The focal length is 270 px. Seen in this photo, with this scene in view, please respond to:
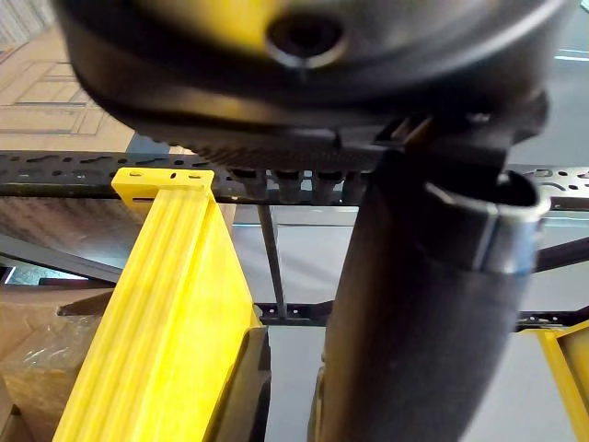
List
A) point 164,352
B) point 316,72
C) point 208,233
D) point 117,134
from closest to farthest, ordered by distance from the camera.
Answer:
1. point 316,72
2. point 164,352
3. point 208,233
4. point 117,134

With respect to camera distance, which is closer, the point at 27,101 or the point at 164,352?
the point at 164,352

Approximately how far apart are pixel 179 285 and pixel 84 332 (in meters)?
0.22

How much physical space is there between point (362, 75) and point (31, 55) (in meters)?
0.96

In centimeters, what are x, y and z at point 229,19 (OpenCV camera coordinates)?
(-1.1, -3.0, 3.8)

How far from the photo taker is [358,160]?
66 mm

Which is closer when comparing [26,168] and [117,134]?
[26,168]

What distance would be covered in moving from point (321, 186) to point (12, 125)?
2.276ft

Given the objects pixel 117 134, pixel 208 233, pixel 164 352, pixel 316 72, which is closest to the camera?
pixel 316 72

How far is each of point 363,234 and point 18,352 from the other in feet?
1.41

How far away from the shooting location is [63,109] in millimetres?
511

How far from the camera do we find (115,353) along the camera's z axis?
178mm

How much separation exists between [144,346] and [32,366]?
22.0 cm

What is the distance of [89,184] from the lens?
0.847 feet

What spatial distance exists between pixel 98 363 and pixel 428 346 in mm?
207

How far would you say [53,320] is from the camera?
0.34 meters

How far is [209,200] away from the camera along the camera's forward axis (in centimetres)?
25.0

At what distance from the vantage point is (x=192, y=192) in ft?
0.81

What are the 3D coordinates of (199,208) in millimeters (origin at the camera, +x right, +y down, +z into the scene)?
(-93, -24, 237)

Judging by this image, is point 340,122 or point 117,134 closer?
point 340,122

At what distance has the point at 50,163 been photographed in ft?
0.90

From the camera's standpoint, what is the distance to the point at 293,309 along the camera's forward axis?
0.65m

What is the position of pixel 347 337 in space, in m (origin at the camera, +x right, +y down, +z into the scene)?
(0.010, 0.024, 0.066)
